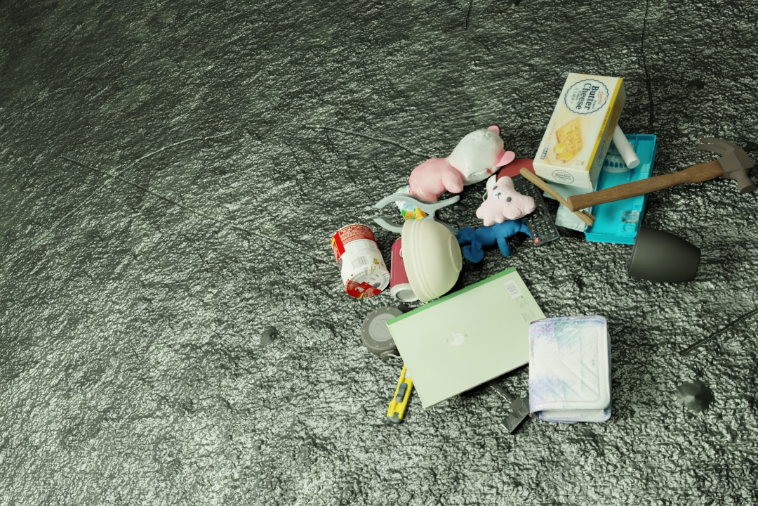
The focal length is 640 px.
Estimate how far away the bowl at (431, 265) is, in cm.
113.8
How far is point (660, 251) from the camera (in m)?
1.016
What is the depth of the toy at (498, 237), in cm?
117.5
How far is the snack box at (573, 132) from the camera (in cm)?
115.8
